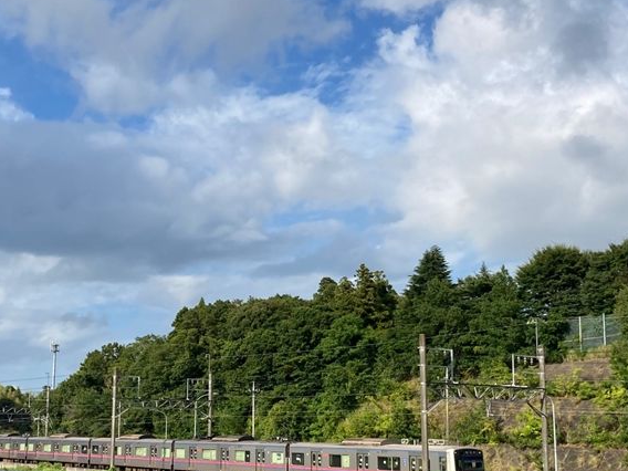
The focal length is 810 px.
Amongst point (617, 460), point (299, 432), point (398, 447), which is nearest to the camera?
point (398, 447)

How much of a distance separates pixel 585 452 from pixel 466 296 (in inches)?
986

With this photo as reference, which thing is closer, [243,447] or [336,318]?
[243,447]

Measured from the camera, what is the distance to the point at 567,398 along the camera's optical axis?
54158 millimetres

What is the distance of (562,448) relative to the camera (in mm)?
49326

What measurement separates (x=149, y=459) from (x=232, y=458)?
8943mm

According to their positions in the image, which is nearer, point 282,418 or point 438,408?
point 438,408

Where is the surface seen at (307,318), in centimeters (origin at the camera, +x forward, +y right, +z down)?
(7948, -64, 829)

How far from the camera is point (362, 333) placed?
74.3m

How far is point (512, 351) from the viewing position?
6337 centimetres

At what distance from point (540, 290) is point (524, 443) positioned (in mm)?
21734

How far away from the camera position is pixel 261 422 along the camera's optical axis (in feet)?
241

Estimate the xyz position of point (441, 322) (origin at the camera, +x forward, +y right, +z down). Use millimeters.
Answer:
(68197, 10625, 7337)

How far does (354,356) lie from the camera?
7265cm

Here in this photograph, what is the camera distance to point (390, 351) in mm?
70038

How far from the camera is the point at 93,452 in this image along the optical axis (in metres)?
58.1

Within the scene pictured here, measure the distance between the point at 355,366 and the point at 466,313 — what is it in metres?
10.6

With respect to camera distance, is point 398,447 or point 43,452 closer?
point 398,447

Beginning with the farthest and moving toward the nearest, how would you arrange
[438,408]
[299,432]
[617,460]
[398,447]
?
[299,432] > [438,408] > [617,460] > [398,447]

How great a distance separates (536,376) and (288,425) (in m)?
24.3

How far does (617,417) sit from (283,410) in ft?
102

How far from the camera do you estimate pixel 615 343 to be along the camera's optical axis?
58.2 meters

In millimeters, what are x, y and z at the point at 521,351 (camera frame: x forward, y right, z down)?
(63727, 16079, 9072)
